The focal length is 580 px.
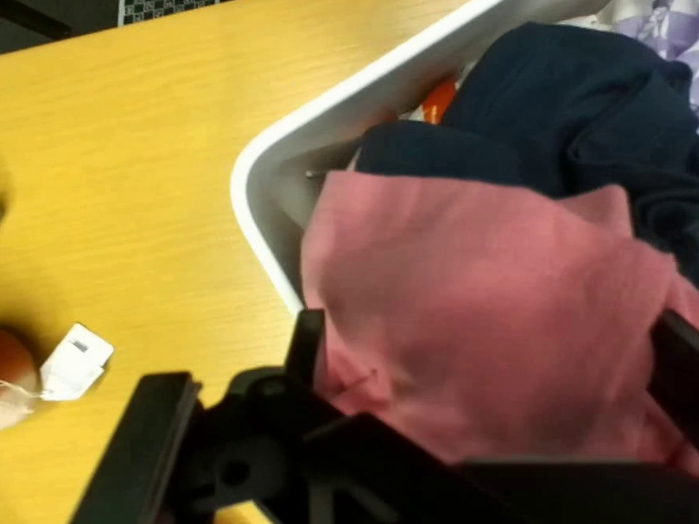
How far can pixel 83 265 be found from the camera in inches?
16.90

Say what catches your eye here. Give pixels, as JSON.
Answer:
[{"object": "bright pink fabric shirt", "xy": [478, 260]}]

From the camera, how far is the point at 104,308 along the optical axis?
431 millimetres

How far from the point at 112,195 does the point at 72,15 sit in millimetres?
1022

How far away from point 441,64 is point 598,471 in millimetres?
197

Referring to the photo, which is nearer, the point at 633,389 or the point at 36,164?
the point at 633,389

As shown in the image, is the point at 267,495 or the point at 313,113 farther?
the point at 313,113

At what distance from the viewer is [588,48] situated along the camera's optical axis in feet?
0.67

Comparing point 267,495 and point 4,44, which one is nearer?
point 267,495

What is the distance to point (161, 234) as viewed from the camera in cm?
41.6

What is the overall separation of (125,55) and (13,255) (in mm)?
167

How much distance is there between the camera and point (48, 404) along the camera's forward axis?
1.486ft

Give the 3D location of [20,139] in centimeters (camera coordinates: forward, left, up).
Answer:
(42.5, 23.0, 8.6)

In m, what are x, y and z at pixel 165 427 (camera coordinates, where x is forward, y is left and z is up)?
(0.098, 0.031, -0.028)

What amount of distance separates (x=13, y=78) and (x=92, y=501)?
42.1 centimetres

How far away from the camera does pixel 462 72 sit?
0.27 m

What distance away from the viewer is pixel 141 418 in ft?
0.33

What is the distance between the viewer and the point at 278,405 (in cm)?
10.7
